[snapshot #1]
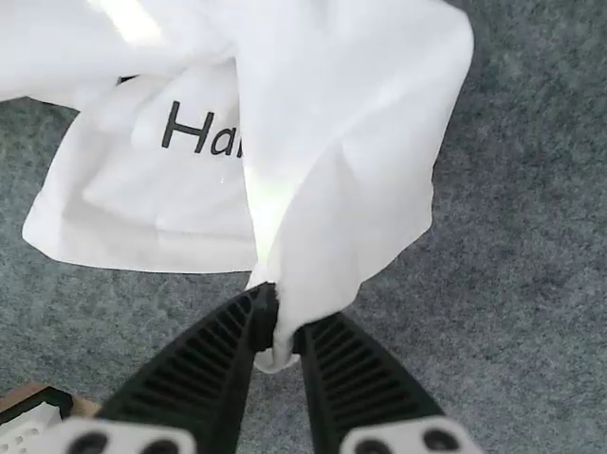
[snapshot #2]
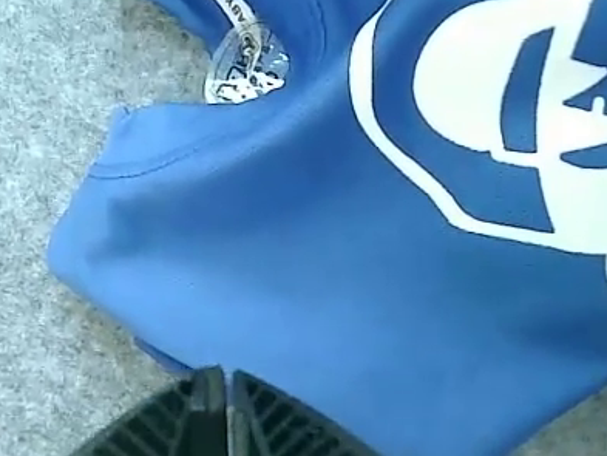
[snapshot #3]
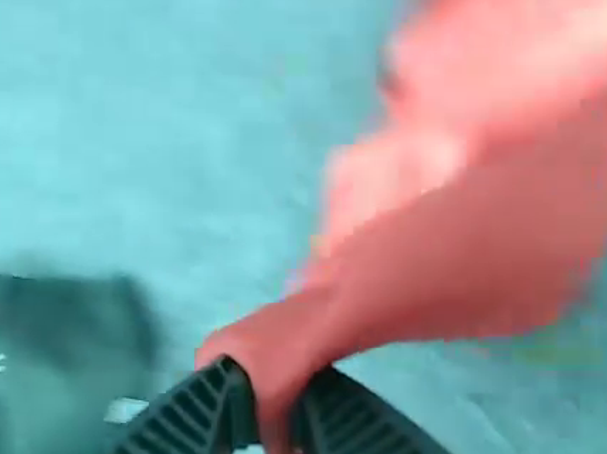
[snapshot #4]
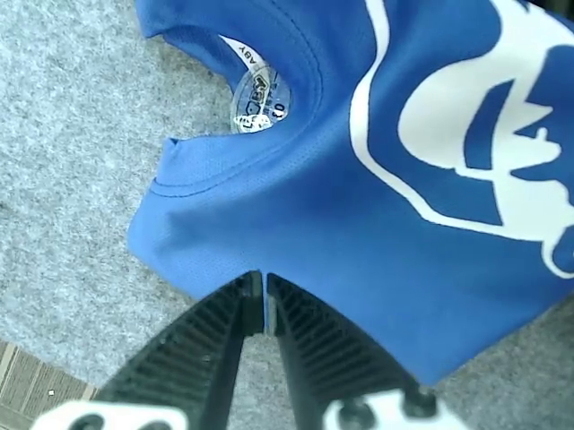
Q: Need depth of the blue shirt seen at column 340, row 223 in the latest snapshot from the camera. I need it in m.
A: 0.154
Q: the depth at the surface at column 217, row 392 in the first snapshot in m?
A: 0.089
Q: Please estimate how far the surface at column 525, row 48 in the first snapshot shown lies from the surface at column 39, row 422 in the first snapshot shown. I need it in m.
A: 0.315
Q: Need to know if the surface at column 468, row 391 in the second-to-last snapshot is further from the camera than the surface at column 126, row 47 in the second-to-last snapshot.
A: Nope.
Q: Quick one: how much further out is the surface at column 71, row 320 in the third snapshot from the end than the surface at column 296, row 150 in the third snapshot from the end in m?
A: 0.069
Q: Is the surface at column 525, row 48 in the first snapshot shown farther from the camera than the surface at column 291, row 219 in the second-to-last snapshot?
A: Nope.
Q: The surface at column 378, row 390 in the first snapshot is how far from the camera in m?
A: 0.090
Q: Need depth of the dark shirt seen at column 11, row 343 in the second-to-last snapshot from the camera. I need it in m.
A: 0.289
